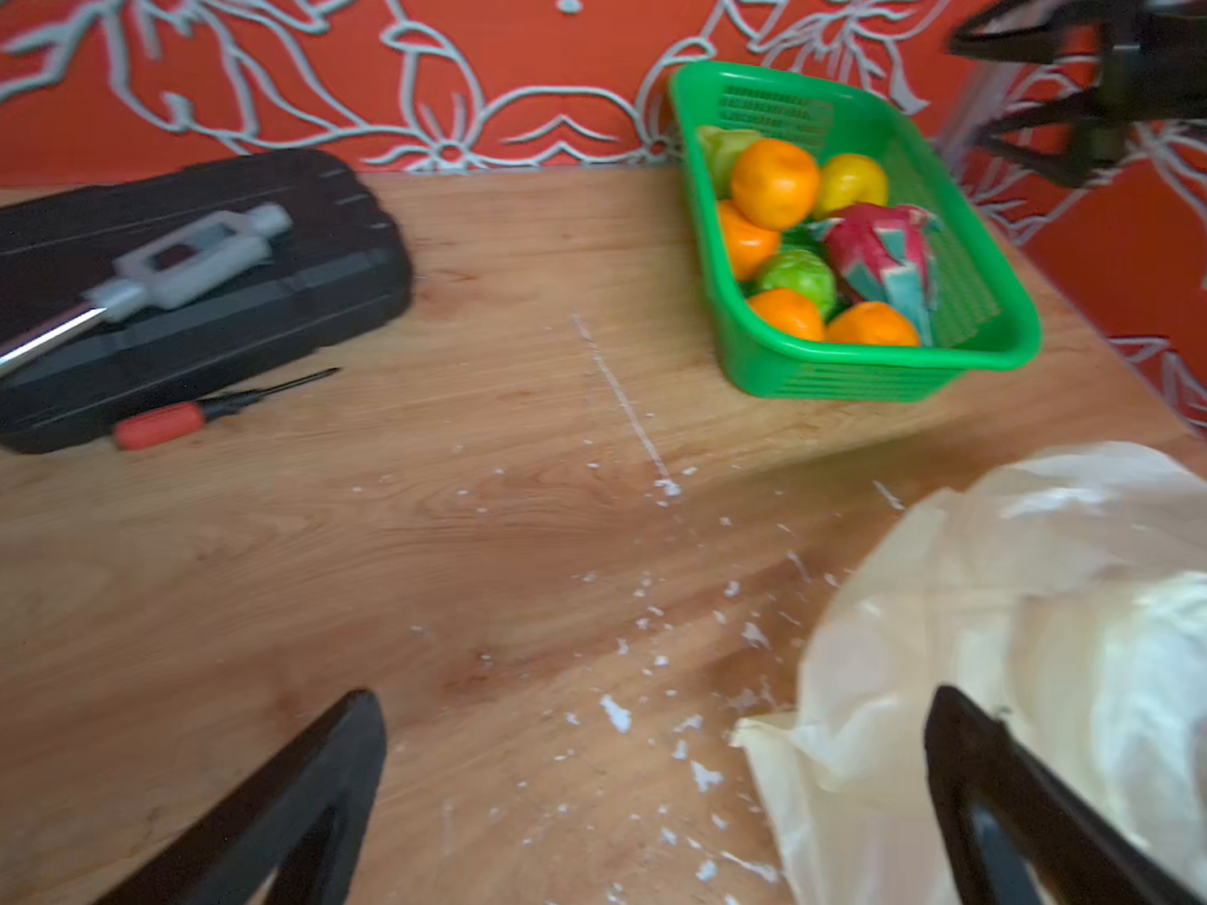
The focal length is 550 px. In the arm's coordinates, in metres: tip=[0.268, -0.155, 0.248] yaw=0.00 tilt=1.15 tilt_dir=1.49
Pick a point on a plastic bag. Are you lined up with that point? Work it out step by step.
Plastic bag: pixel (1081, 595)
Spot straight below the gripper: (557, 821)
Gap right in the image ≈ 0.178 m
Gap up in the image ≈ 0.056 m
Image right, in the arm's axes = (cos(yaw), sin(yaw)) = (cos(0.00), sin(0.00)) = (1.000, 0.000)
Image up, in the arm's axes = (-sin(yaw), cos(yaw)) = (0.000, 1.000)
Move = gap right × image right + gap up × image up = 0.178 × (1.000, 0.000) + 0.056 × (0.000, 1.000) = (0.178, 0.056) m
New position = tip + move = (0.268, -0.155) + (0.178, 0.056) = (0.446, -0.099) m
Distance to move = √(0.178² + 0.056²) = 0.187 m
Lined up (within 0.02 m)? 0.187 ≥ 0.02, so no
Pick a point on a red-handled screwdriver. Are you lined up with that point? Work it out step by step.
Red-handled screwdriver: pixel (162, 425)
Spot straight below the gripper: (557, 821)
Gap right in the image ≈ -0.255 m
Gap up in the image ≈ 0.179 m
Image right, in the arm's axes = (cos(yaw), sin(yaw)) = (cos(0.00), sin(0.00)) = (1.000, 0.000)
Image up, in the arm's axes = (-sin(yaw), cos(yaw)) = (0.000, 1.000)
Move = gap right × image right + gap up × image up = -0.255 × (1.000, 0.000) + 0.179 × (0.000, 1.000) = (-0.255, 0.179) m
New position = tip + move = (0.268, -0.155) + (-0.255, 0.179) = (0.013, 0.024) m
Distance to move = √((-0.255)² + 0.179²) = 0.312 m
Lined up (within 0.02 m)? 0.312 ≥ 0.02, so no
